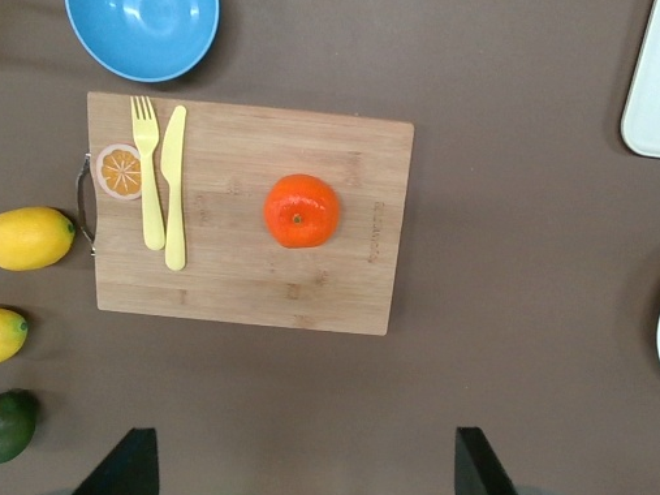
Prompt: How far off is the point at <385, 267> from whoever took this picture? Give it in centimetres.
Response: The point at <385, 267> sits about 55.7 centimetres away.

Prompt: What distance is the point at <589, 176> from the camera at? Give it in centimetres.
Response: Its depth is about 53.3 centimetres.

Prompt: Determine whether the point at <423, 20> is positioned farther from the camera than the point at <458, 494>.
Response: yes

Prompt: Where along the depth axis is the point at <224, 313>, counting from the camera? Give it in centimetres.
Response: Maybe 57.8 centimetres.

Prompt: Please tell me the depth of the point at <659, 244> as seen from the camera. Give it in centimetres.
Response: The depth is 55.3 centimetres.

